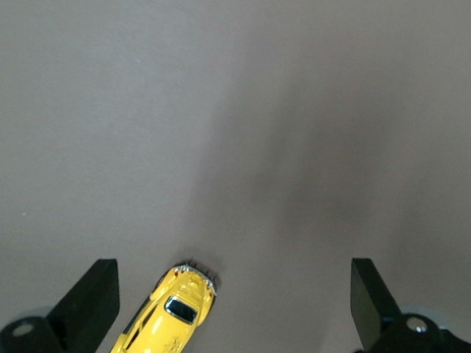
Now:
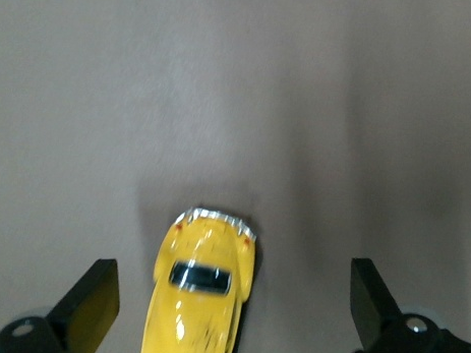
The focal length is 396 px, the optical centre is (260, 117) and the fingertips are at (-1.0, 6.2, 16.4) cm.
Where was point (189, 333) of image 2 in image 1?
[165, 339]
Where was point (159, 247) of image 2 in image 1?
[159, 280]
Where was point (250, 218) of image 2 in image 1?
[217, 275]
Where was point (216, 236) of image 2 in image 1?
[194, 286]
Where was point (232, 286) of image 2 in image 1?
[195, 320]
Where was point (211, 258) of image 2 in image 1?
[187, 298]
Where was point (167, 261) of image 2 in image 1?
[162, 291]
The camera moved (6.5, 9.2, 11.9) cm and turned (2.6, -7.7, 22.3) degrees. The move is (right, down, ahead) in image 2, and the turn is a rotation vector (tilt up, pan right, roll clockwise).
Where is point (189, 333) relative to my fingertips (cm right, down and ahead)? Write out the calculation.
Match in image 1: (165, 339)
Lens distortion: small
With the camera's turn undone = (165, 339) rotated by (-2.6, 7.7, -22.3) degrees = (312, 371)
Parallax in x = 312 − 189 = 123 px
Pixels from centre = 312 − 260 = 52 px
Depth = (focal length × move right − pixels from centre × move ahead) / parallax = (396 × 6.5 − 52 × 11.9) / 123 = (2574 − 618.8) / 123 = 1955.2 / 123 = 15.9 cm
Right of the camera = (x − centre x) × depth / focal length = (189 − 260) × 15.9 / 396 = -2.9 cm
Down from the camera = (y − centre y) × depth / focal length = (333 − 117) × 15.9 / 396 = 8.7 cm
Offset = (right, down, depth) − fingertips = (-2.9, 8.7, 15.9) − (-1.0, 6.2, 16.4) = (-1.9, 2.5, -0.5) cm
Between the fingers? no
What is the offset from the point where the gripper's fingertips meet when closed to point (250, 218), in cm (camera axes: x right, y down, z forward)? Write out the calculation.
Match in image 1: (217, 275)
Lens distortion: small
With the camera's turn undone = (217, 275) rotated by (-2.6, 7.7, -22.3) degrees = (337, 291)
Parallax in x = 337 − 250 = 87 px
Pixels from centre = 337 − 260 = 77 px
Depth = (focal length × move right − pixels from centre × move ahead) / parallax = (396 × 6.5 − 77 × 11.9) / 87 = (2574 − 916.3) / 87 = 1657.7 / 87 = 19.1 cm
Right of the camera = (x − centre x) × depth / focal length = (250 − 260) × 19.1 / 396 = -0.5 cm
Down from the camera = (y − centre y) × depth / focal length = (218 − 117) × 19.1 / 396 = 4.9 cm
Offset = (right, down, depth) − fingertips = (-0.5, 4.9, 19.1) − (-1.0, 6.2, 16.4) = (0.5, -1.3, 2.7) cm
Between the fingers? no
